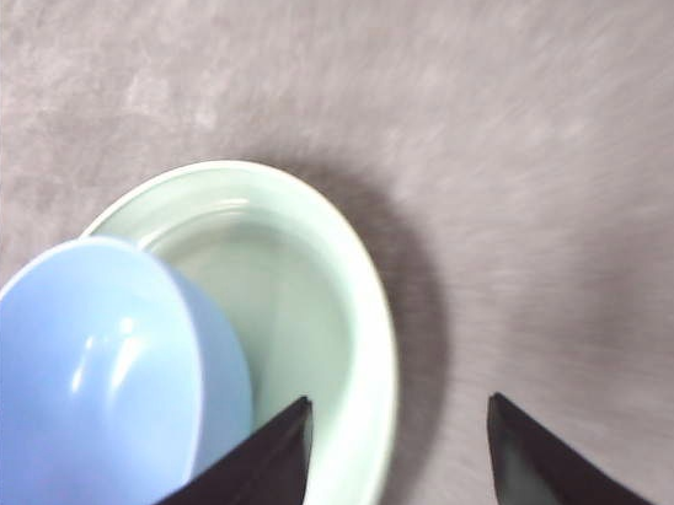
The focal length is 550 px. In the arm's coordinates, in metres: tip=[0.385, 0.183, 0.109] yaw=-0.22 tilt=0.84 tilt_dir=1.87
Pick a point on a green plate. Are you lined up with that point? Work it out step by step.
Green plate: pixel (364, 321)
Where the gripper would land if lowered straight down: (508, 436)
Error right in the picture ≈ -0.048 m
Error up in the picture ≈ 0.041 m
Picture right, in the arm's axes = (cos(yaw), sin(yaw)) = (cos(-0.22), sin(-0.22)) = (0.976, -0.218)
Picture up, in the arm's axes = (-sin(yaw), cos(yaw)) = (0.218, 0.976)
Move = error right * picture right + error up * picture up = -0.048 * (0.976, -0.218) + 0.041 * (0.218, 0.976) = (-0.038, 0.050) m
New position = tip + move = (0.385, 0.183) + (-0.038, 0.050) = (0.347, 0.233) m
Distance to move = sqrt((-0.038)^2 + 0.050^2) = 0.063 m
Lined up (within 0.02 m)? 0.063 >= 0.02, so no
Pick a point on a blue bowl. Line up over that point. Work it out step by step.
Blue bowl: pixel (99, 381)
Where the gripper would land if lowered straight down: (508, 436)
Error right in the picture ≈ -0.176 m
Error up in the picture ≈ 0.024 m
Picture right, in the arm's axes = (cos(yaw), sin(yaw)) = (cos(-0.22), sin(-0.22)) = (0.976, -0.218)
Picture up, in the arm's axes = (-sin(yaw), cos(yaw)) = (0.218, 0.976)
Move = error right * picture right + error up * picture up = -0.176 * (0.976, -0.218) + 0.024 * (0.218, 0.976) = (-0.167, 0.062) m
New position = tip + move = (0.385, 0.183) + (-0.167, 0.062) = (0.218, 0.245) m
Distance to move = sqrt((-0.167)^2 + 0.062^2) = 0.178 m
Lined up already (within 0.02 m)? 0.178 >= 0.02, so no
